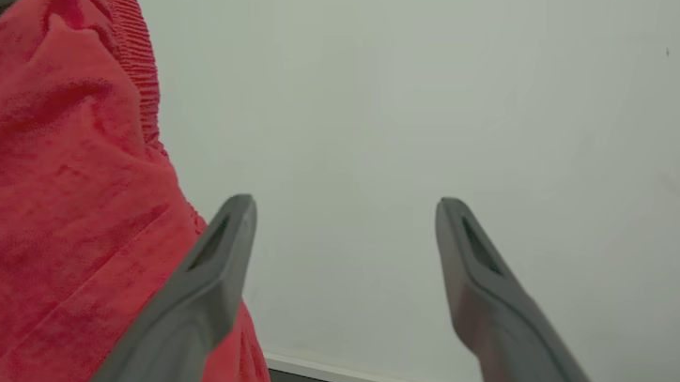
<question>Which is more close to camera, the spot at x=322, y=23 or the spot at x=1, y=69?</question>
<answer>spot at x=1, y=69</answer>
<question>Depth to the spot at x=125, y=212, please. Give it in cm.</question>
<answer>15.4</answer>
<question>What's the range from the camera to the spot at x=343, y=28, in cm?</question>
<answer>64.7</answer>
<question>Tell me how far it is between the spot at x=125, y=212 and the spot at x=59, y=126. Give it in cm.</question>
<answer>3.8</answer>
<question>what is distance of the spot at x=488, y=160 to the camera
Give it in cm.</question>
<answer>62.1</answer>
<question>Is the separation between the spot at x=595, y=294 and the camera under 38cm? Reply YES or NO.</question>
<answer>NO</answer>
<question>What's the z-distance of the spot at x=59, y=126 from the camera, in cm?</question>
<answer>15.6</answer>
